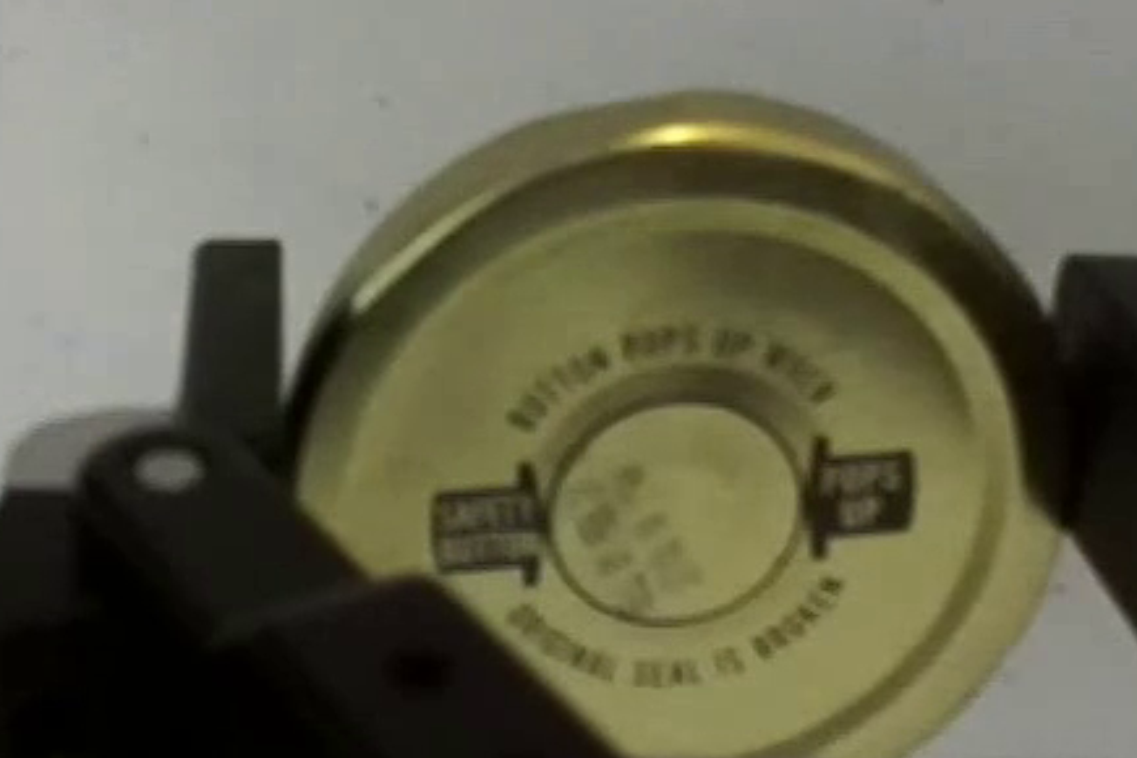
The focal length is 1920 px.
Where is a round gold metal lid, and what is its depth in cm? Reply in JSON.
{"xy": [667, 393], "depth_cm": 16.1}
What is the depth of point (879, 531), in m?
0.17
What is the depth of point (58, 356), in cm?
20.9
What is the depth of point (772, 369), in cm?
16.1
